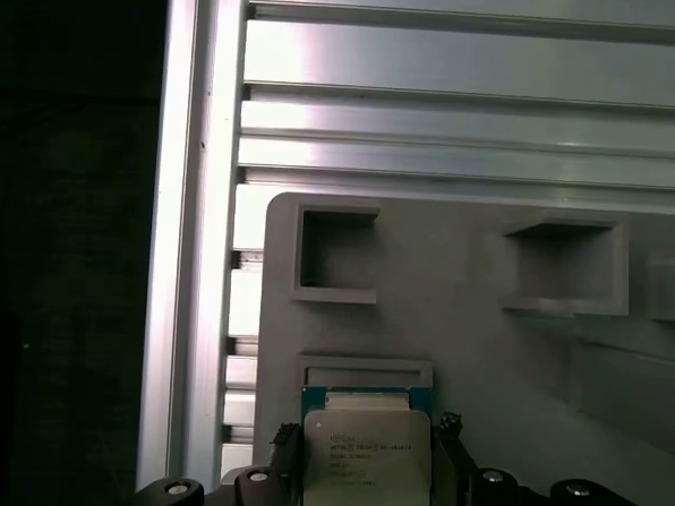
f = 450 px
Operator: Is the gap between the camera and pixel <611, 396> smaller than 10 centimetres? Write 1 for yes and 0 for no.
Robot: 0
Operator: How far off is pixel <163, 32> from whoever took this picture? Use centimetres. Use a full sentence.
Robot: From the lens, pixel <163, 32> is about 107.6 centimetres away.
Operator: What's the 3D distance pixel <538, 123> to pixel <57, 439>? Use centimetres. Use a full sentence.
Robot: Between pixel <538, 123> and pixel <57, 439>, the distance is 119.3 centimetres.
